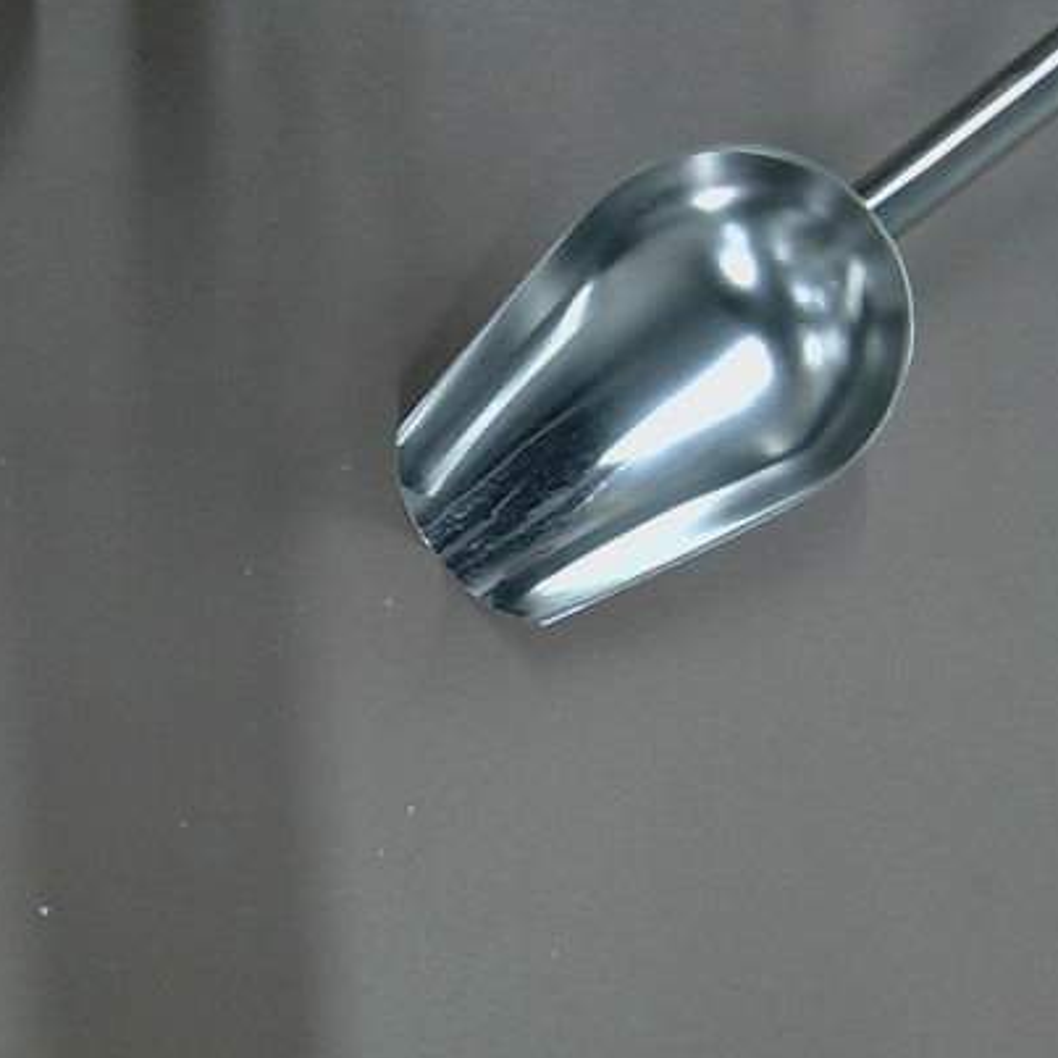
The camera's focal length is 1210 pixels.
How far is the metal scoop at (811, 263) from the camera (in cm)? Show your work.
Physical size ≈ 7.9 cm
Edges: (754, 148), (886, 413)
Size in the image = √((886 - 754)² + (413 - 148)²) = 296 px
Depth = focal length × physical size / size in the image = 1210 × 7.9 / 296 = 32.3 cm
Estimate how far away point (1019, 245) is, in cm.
35.8
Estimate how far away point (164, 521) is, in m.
0.37
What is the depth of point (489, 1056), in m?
0.38
